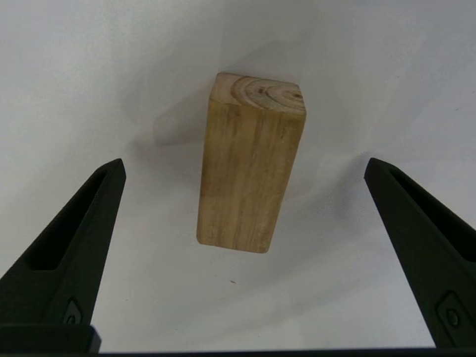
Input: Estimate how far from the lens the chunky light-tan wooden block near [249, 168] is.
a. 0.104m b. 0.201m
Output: a
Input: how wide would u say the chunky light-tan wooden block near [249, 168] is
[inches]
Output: 1.1in.
